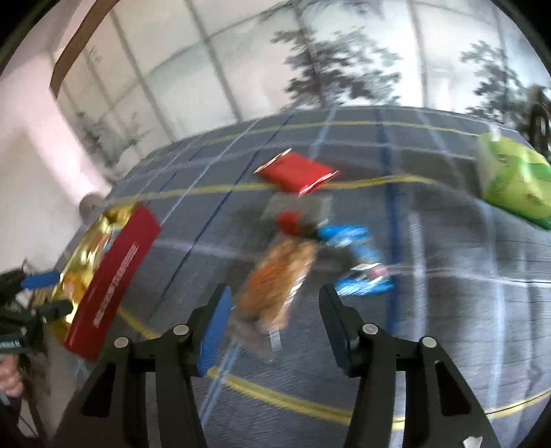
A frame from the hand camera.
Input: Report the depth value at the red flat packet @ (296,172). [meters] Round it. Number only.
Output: 0.25
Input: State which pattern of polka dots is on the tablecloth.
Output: No polka dots; it's plaid.
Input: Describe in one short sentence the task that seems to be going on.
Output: A gripper seems to be picking up small packaged items from a table covered with a plaid cloth.
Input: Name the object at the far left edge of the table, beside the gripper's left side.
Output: A red box with a yellow inside
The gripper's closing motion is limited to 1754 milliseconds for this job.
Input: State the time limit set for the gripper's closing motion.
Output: The gripper's closing motion is limited to 1754 milliseconds.
